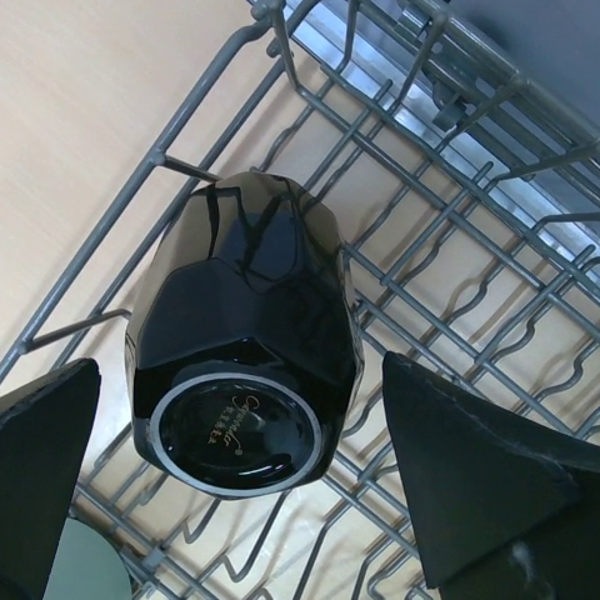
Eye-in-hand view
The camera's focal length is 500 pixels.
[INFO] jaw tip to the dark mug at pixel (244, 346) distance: 0.028 m.
